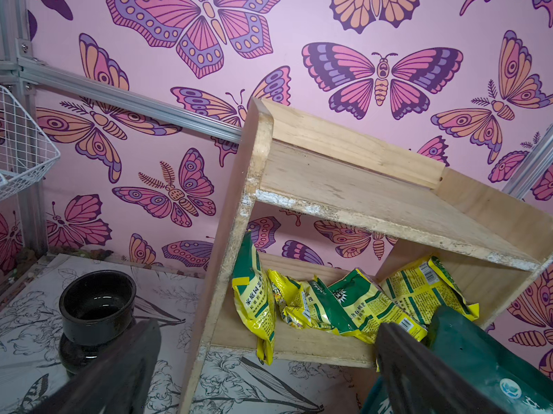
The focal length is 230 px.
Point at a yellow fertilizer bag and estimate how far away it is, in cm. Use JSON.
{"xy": [422, 288], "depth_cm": 39.6}
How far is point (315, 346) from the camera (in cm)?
33.5
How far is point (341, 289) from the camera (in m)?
0.42
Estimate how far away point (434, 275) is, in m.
0.39
